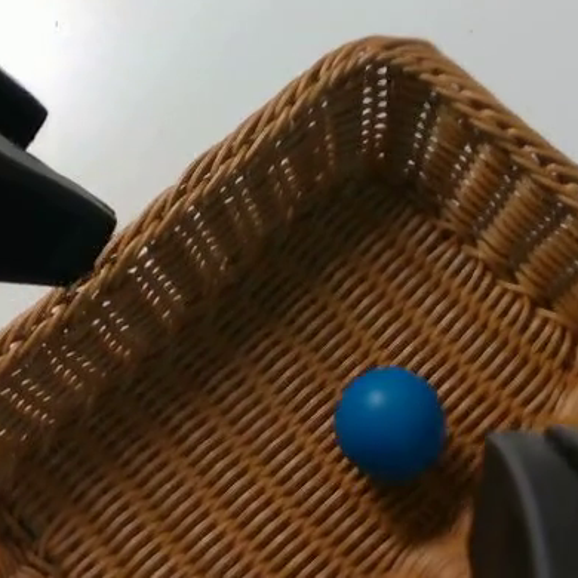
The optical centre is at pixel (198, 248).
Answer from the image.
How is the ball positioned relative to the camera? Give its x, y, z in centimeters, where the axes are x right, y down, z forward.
(7.6, 6.9, 35.4)
